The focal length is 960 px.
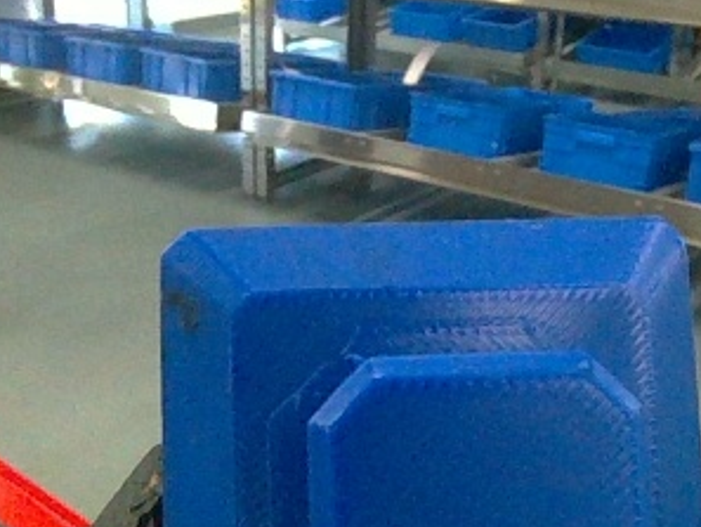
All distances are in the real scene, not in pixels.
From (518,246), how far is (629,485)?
2.1 centimetres

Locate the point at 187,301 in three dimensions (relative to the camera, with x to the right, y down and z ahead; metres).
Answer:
(-0.013, 0.003, 0.076)

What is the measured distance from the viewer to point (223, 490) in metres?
0.07

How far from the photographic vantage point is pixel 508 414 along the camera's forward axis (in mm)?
70

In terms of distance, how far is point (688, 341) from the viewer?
3.14 inches

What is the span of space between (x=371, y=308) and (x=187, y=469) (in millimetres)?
20

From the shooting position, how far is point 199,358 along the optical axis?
0.07 m

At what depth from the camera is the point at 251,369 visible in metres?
0.07

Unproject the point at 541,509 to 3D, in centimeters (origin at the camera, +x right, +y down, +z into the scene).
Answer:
(1.4, 1.8, 7.2)

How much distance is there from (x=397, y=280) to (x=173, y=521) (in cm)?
2.7

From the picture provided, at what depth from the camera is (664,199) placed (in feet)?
8.30

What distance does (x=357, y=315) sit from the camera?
0.07m

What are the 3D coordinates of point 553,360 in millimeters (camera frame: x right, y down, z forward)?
(15, 7, 71)

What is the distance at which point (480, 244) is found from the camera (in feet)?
0.26

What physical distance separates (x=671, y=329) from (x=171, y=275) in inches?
1.61

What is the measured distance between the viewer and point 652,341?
7.4cm

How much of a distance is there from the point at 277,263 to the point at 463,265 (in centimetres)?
1.5
